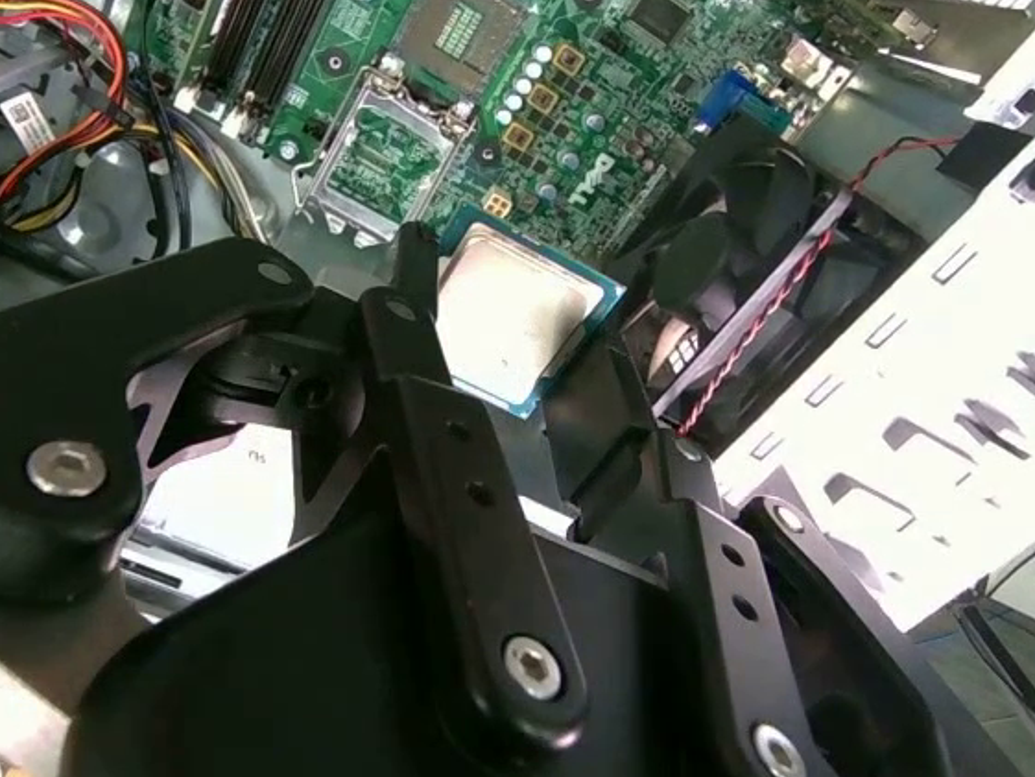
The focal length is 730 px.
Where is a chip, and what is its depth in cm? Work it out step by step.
Pixel: (460, 30)
Edge pixels: (415, 2), (507, 51)
Size in the image = sqrt((507 - 415)^2 + (51 - 2)^2) = 104 px
True size: about 4.2 cm
Depth = focal length * true size / size in the image = 730 * 4.2 / 104 = 29.5 cm
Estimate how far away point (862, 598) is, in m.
0.103
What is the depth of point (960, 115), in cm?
20.8
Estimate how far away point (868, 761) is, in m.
0.088
